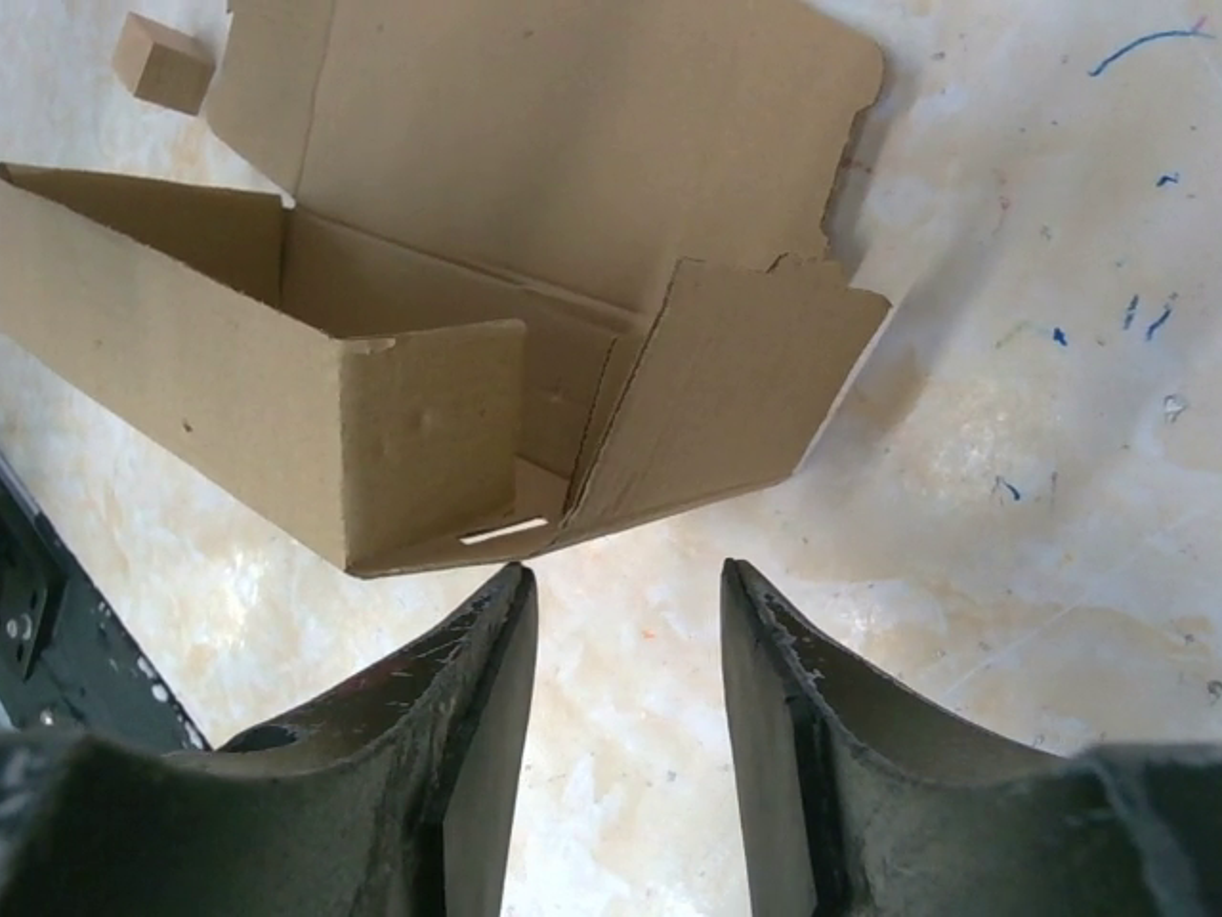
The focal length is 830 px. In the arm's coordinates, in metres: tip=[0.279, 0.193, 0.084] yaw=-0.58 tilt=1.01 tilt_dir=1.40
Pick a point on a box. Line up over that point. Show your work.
Box: pixel (510, 352)
Going straight down, the gripper lands at: (782, 550)
Offset right in the image ≈ -0.031 m
Offset up in the image ≈ 0.044 m
Image right, in the arm's axes = (cos(yaw), sin(yaw)) = (cos(-0.58), sin(-0.58)) = (0.836, -0.548)
Image up, in the arm's axes = (-sin(yaw), cos(yaw)) = (0.548, 0.836)
Move = offset right × image right + offset up × image up = -0.031 × (0.836, -0.548) + 0.044 × (0.548, 0.836) = (-0.002, 0.054) m
New position = tip + move = (0.279, 0.193) + (-0.002, 0.054) = (0.277, 0.247) m
Distance to move = √((-0.002)² + 0.054²) = 0.054 m
Lined up before the move (within 0.02 m)? 0.054 ≥ 0.02, so no
